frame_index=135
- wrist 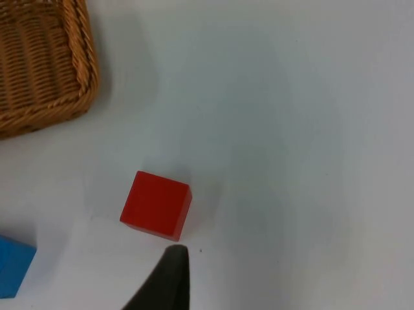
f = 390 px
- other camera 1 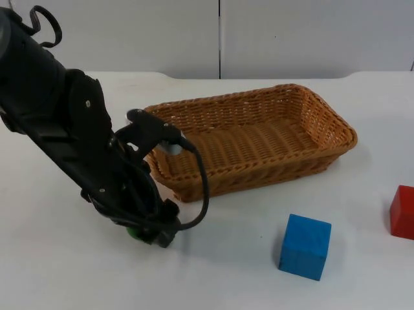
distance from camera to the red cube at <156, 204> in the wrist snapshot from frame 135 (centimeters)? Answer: 34.6
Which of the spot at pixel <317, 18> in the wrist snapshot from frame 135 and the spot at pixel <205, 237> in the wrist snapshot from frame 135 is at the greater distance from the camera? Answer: spot at pixel <317, 18> in the wrist snapshot from frame 135
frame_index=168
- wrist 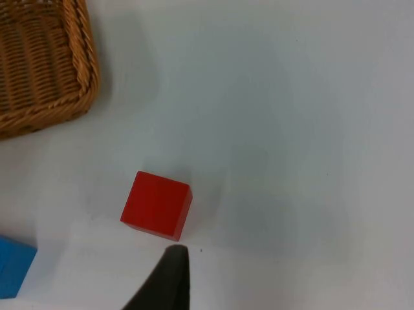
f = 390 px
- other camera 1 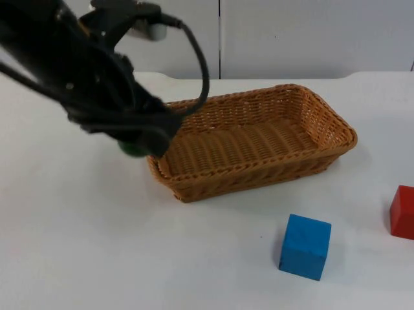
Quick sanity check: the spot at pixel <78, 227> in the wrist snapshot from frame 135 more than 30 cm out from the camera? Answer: yes
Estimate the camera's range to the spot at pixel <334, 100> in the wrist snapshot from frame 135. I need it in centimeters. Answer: 42.9
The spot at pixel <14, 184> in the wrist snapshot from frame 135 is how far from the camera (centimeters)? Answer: 40.6
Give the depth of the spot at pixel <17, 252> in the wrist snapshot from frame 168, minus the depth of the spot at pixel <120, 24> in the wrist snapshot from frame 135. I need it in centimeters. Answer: -11.3
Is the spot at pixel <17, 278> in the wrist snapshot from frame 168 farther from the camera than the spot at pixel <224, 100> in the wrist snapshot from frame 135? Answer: no
